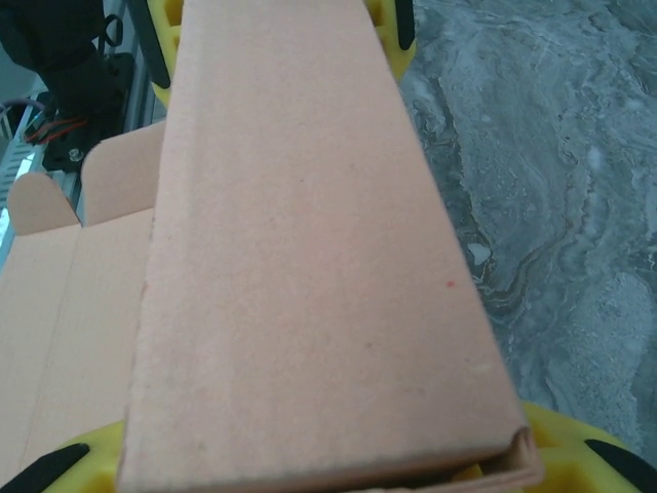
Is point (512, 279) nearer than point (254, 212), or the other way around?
point (254, 212)

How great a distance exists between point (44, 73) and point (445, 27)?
48.2 centimetres

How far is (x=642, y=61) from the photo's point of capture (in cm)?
49.1

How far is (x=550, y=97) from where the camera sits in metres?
0.456

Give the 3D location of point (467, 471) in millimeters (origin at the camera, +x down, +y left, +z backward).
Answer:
(30, -18, -53)

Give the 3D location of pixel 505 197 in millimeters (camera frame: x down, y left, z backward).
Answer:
(-46, -164, -373)

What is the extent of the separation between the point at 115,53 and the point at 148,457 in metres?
0.579

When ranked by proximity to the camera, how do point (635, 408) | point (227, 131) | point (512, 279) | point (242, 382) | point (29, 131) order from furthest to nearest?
point (29, 131) → point (512, 279) → point (635, 408) → point (227, 131) → point (242, 382)

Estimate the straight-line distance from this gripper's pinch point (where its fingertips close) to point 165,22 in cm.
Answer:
12.0

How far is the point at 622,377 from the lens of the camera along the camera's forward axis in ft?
0.916

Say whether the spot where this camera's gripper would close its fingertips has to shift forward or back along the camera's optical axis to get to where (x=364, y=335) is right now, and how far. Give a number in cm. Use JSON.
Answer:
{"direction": "back", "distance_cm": 4.1}

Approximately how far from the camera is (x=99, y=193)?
21.1 cm

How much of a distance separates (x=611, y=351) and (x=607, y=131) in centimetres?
25.4

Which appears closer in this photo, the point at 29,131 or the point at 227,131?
the point at 227,131

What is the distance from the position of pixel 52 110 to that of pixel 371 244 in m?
0.517

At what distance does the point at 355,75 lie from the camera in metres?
0.094

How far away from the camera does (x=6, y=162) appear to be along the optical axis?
1.335 feet

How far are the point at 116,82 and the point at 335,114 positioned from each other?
46.7 centimetres

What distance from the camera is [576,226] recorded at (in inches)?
13.90

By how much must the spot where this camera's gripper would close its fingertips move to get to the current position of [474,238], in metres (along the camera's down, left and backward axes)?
(-0.043, -0.125, -0.254)

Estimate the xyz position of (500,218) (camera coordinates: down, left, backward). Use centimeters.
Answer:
(-2.6, -15.4, -36.0)

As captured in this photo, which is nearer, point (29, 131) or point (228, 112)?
point (228, 112)

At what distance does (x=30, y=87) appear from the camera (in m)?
0.490

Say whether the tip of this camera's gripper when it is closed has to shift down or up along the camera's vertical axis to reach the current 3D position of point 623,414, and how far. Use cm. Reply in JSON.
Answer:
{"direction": "down", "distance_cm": 7.7}

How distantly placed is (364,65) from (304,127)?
0.027 metres

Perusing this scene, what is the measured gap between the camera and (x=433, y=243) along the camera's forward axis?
2.37 inches

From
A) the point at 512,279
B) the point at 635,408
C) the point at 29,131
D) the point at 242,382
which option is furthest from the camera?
the point at 29,131
